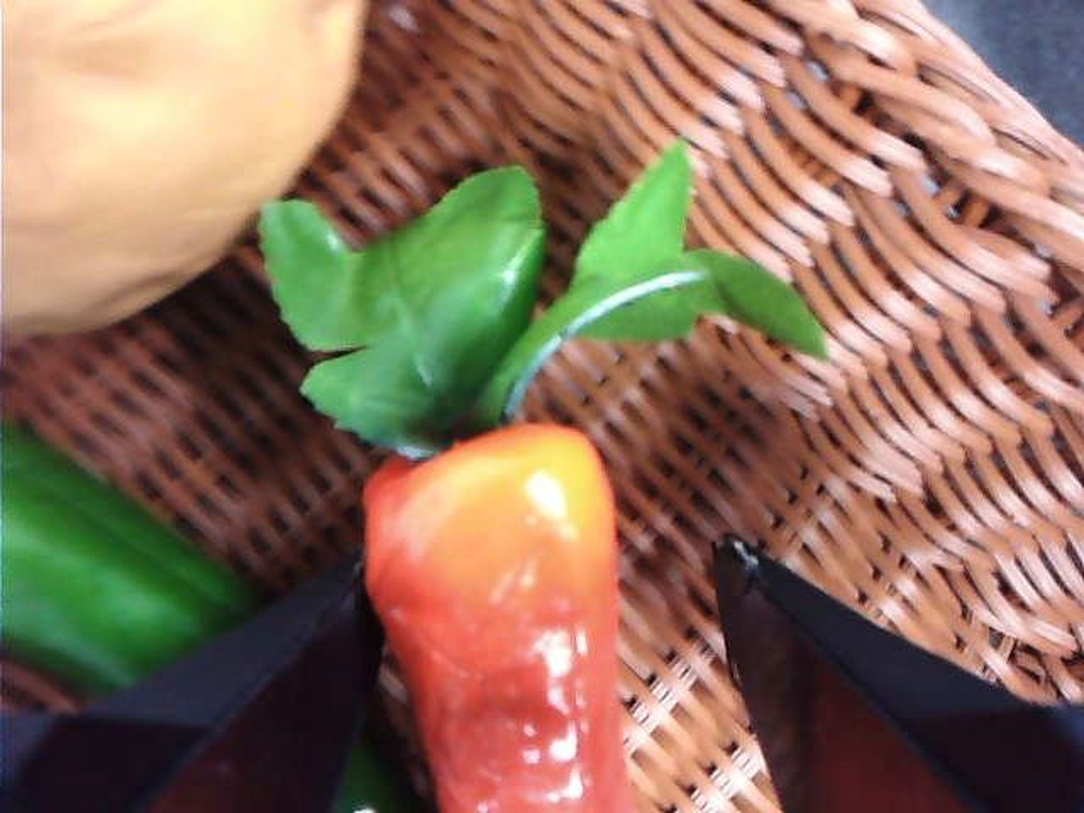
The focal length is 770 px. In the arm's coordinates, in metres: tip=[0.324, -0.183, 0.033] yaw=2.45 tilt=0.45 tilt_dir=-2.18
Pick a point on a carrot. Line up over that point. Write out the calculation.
Carrot: at (498, 625)
Going straight down, the gripper lands at: (557, 555)
Gap right in the image ≈ -0.004 m
Gap up in the image ≈ -0.002 m
Image right, in the arm's axes = (cos(yaw), sin(yaw)) = (cos(2.45), sin(2.45)) = (-0.770, 0.638)
Image up, in the arm's axes = (-sin(yaw), cos(yaw)) = (-0.638, -0.770)
Move = gap right × image right + gap up × image up = -0.004 × (-0.770, 0.638) + (-0.002) × (-0.638, -0.770) = (0.004, -0.001) m
New position = tip + move = (0.324, -0.183) + (0.004, -0.001) = (0.328, -0.184) m
Length of the move = √(0.004² + (-0.001)²) = 0.004 m
Lined up before the move (within 0.02 m)? 0.004 < 0.02, so yes
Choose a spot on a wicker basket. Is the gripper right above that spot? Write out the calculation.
Wicker basket: at (879, 307)
Going straight down, the gripper lands at: (557, 555)
Gap right in the image ≈ 0.053 m
Gap up in the image ≈ 0.041 m
Image right, in the arm's axes = (cos(yaw), sin(yaw)) = (cos(2.45), sin(2.45)) = (-0.770, 0.638)
Image up, in the arm's axes = (-sin(yaw), cos(yaw)) = (-0.638, -0.770)
Move = gap right × image right + gap up × image up = 0.053 × (-0.770, 0.638) + 0.041 × (-0.638, -0.770) = (-0.067, 0.002) m
New position = tip + move = (0.324, -0.183) + (-0.067, 0.002) = (0.257, -0.181) m
Length of the move = √((-0.067)² + 0.002²) = 0.067 m
Lined up (within 0.02 m)? 0.067 ≥ 0.02, so no
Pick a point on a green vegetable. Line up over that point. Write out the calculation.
Green vegetable: at (100, 578)
Going straight down, the gripper lands at: (557, 555)
Gap right in the image ≈ -0.067 m
Gap up in the image ≈ 0.001 m
Image right, in the arm's axes = (cos(yaw), sin(yaw)) = (cos(2.45), sin(2.45)) = (-0.770, 0.638)
Image up, in the arm's axes = (-sin(yaw), cos(yaw)) = (-0.638, -0.770)
Move = gap right × image right + gap up × image up = -0.067 × (-0.770, 0.638) + 0.001 × (-0.638, -0.770) = (0.051, -0.044) m
New position = tip + move = (0.324, -0.183) + (0.051, -0.044) = (0.375, -0.227) m
Length of the move = √(0.051² + (-0.044)²) = 0.067 m
Lined up before the move (within 0.02 m)? 0.067 ≥ 0.02, so no
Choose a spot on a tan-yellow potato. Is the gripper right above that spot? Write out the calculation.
Tan-yellow potato: at (153, 136)
Going straight down, the gripper lands at: (557, 555)
Gap right in the image ≈ -0.048 m
Gap up in the image ≈ 0.060 m
Image right, in the arm's axes = (cos(yaw), sin(yaw)) = (cos(2.45), sin(2.45)) = (-0.770, 0.638)
Image up, in the arm's axes = (-sin(yaw), cos(yaw)) = (-0.638, -0.770)
Move = gap right × image right + gap up × image up = -0.048 × (-0.770, 0.638) + 0.060 × (-0.638, -0.770) = (-0.001, -0.077) m
New position = tip + move = (0.324, -0.183) + (-0.001, -0.077) = (0.323, -0.260) m
Length of the move = √((-0.001)² + (-0.077)²) = 0.077 m
Lined up (within 0.02 m)? 0.077 ≥ 0.02, so no
